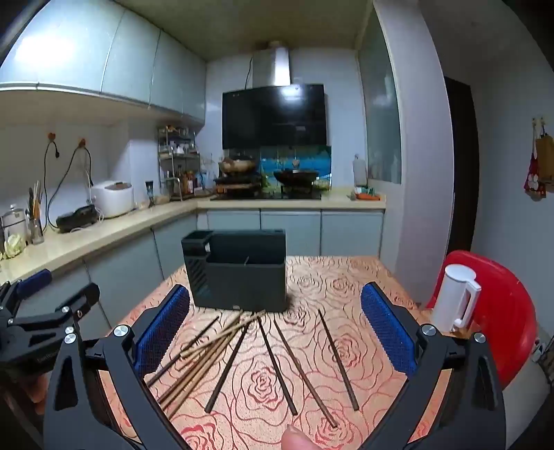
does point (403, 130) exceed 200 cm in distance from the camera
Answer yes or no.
no
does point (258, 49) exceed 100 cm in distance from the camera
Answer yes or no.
yes
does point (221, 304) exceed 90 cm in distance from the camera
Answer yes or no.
no
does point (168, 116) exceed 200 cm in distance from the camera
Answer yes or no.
no
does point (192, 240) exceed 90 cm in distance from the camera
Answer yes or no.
no
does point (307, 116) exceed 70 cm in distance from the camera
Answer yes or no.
yes
